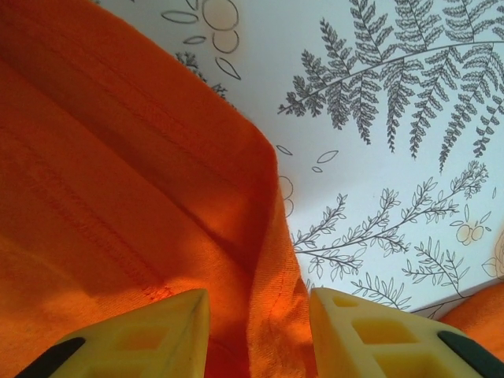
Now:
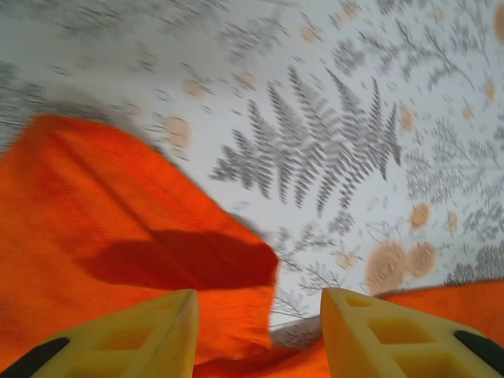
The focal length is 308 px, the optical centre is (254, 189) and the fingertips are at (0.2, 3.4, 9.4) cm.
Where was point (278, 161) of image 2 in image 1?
[390, 80]
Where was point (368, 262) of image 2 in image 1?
[497, 234]
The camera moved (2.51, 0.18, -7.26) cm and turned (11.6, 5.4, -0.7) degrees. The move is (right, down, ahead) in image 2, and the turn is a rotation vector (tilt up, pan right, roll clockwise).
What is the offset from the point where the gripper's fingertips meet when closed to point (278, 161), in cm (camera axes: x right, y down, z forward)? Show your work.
Match in image 1: (390, 80)
Lens distortion: small
Corrected for the turn = (390, 80) rotated by (-11.6, -5.4, 0.7) degrees = (352, 150)
Disparity in x = 352 - 278 = 74 px
Pixels from centre = 352 - 254 = 98 px
Depth = (focal length × move right - pixels from centre × move ahead) / disparity = (308 × 2.51 - 98 × (-7.26)) / 74 = (773.08 - (-711.48)) / 74 = 1484.56 / 74 = 20.1 cm
Right of the camera = (x - centre x) × depth / focal length = (278 - 254) × 20.1 / 308 = 1.6 cm
Down from the camera = (y - centre y) × depth / focal length = (161 - 189) × 20.1 / 308 = -1.8 cm
Offset = (right, down, depth) - fingertips = (1.6, -1.8, 20.1) - (0.2, 3.4, 9.4) = (1.4, -5.2, 10.7) cm
Between the fingers? no
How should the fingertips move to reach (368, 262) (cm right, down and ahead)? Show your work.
Match in image 1: (497, 234)
Lens distortion: small
Corrected for the turn = (497, 234) rotated by (-11.6, -5.4, 0.7) degrees = (463, 298)
Disparity in x = 463 - 368 = 95 px
Pixels from centre = 463 - 254 = 209 px
Depth = (focal length × move right - pixels from centre × move ahead) / disparity = (308 × 2.51 - 209 × (-7.26)) / 95 = (773.08 - (-1517.34)) / 95 = 2290.42 / 95 = 24.1 cm
Right of the camera = (x - centre x) × depth / focal length = (368 - 254) × 24.1 / 308 = 8.9 cm
Down from the camera = (y - centre y) × depth / focal length = (262 - 189) × 24.1 / 308 = 5.7 cm
Offset = (right, down, depth) - fingertips = (8.9, 5.7, 24.1) - (0.2, 3.4, 9.4) = (8.7, 2.3, 14.7) cm
Between the fingers? no
